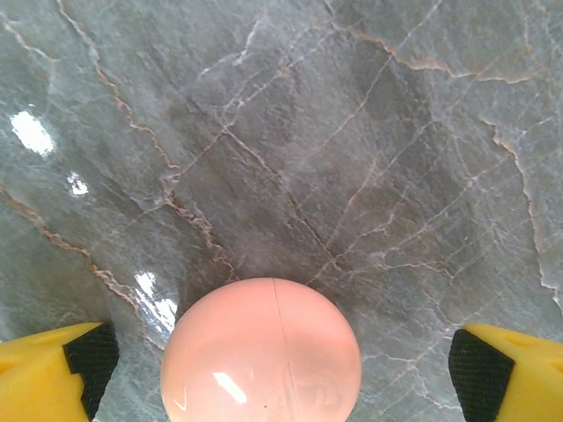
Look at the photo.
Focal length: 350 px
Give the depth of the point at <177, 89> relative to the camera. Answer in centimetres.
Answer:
about 7.6 centimetres
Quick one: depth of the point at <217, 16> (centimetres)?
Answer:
about 7.2 centimetres
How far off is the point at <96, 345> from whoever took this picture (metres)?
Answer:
about 0.083 metres
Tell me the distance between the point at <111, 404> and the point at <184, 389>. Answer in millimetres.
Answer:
about 38 millimetres
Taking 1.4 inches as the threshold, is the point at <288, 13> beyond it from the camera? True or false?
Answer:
true
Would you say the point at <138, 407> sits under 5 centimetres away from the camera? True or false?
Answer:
false
